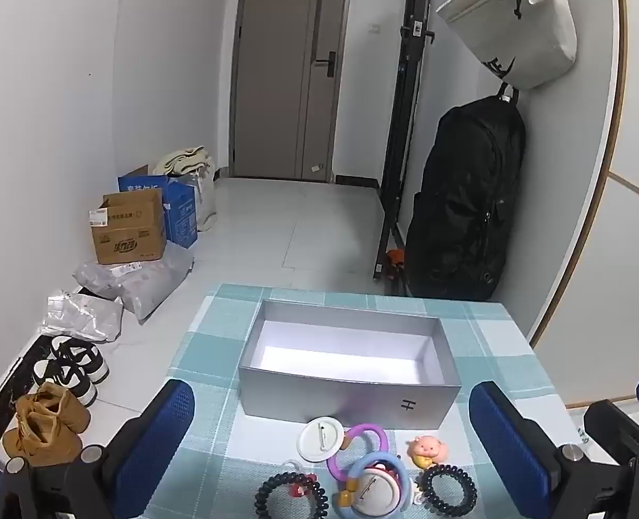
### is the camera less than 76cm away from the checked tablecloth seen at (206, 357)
Yes

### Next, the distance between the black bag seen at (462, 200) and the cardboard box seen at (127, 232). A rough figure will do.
103cm

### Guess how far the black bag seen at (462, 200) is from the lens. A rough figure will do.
53cm

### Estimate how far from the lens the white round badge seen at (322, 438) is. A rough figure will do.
23cm

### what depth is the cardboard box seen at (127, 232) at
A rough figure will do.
99cm

